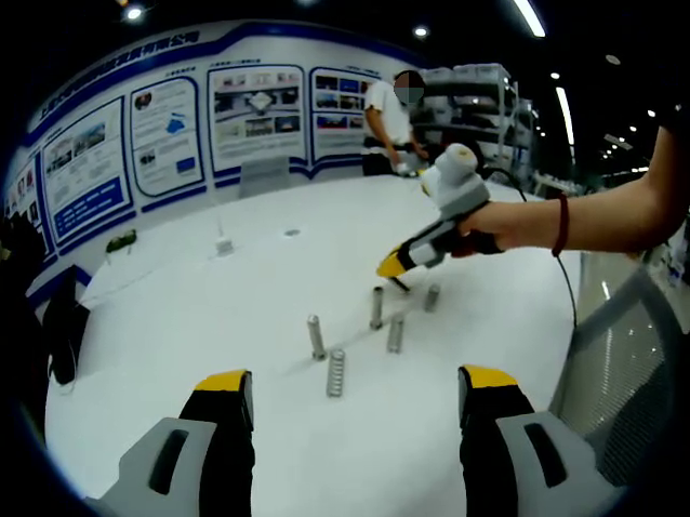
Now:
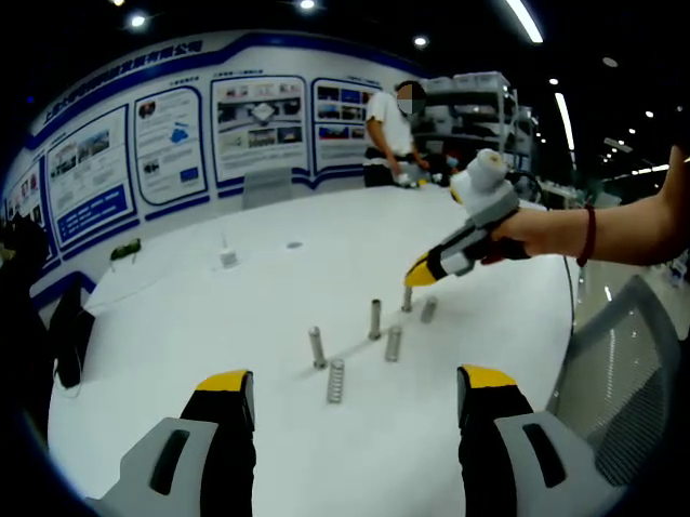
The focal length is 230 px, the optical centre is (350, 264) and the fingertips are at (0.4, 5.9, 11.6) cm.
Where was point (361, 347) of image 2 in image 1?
[362, 337]
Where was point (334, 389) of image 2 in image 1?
[334, 381]
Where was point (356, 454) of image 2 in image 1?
[357, 451]
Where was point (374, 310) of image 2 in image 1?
[376, 298]
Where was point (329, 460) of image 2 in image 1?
[330, 457]
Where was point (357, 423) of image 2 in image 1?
[358, 417]
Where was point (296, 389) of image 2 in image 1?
[296, 382]
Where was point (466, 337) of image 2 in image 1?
[468, 328]
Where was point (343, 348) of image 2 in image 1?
[343, 338]
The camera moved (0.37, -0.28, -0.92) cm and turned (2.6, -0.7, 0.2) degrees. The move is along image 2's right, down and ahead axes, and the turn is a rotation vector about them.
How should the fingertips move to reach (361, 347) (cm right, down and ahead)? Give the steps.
Match in image 1: (362, 337)
Lens distortion: small
Without the rotation = (362, 337) rotated by (-2.6, 0.7, -0.2) degrees = (365, 349)
Parallax in x = 365 - 361 = 4 px, too small to triangulate
Estimated depth ~ 27.8 cm
Right of the camera ~ 1.4 cm
Down from the camera ~ 10.6 cm
Offset = (right, down, depth) - fingertips = (1.4, 10.6, 27.8) - (0.4, 5.9, 11.6) = (1.0, 4.7, 16.2) cm
If I closed now, would that point be between the fingertips? no
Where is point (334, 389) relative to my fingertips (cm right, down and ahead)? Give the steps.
Match in image 1: (334, 381)
Lens distortion: too large to triangulate
Estimated depth ~ 21.8 cm
Right of the camera ~ -1.8 cm
Down from the camera ~ 13.3 cm
Offset = (right, down, depth) - fingertips = (-1.8, 13.3, 21.8) - (0.4, 5.9, 11.6) = (-2.2, 7.4, 10.2) cm
If I closed now, would that point be between the fingertips? no
